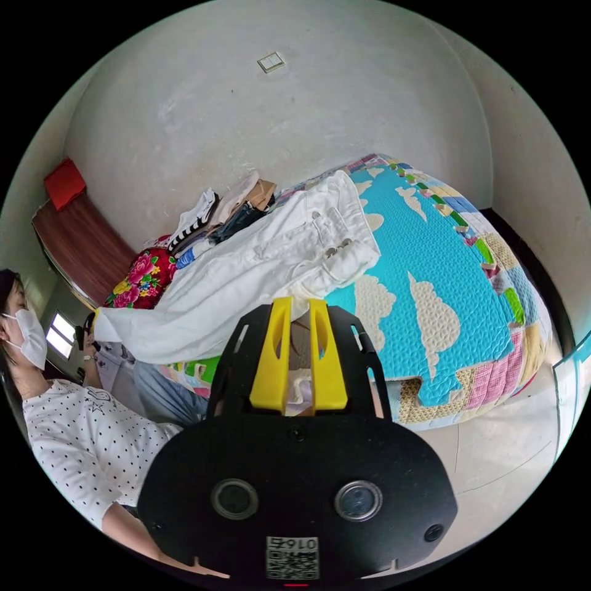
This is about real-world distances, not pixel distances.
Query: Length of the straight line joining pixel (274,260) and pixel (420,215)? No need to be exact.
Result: 39 centimetres
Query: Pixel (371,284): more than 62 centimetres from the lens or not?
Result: no
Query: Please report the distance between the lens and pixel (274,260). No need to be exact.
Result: 47 centimetres
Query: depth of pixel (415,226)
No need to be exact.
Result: 31 centimetres
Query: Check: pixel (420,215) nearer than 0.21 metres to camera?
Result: no
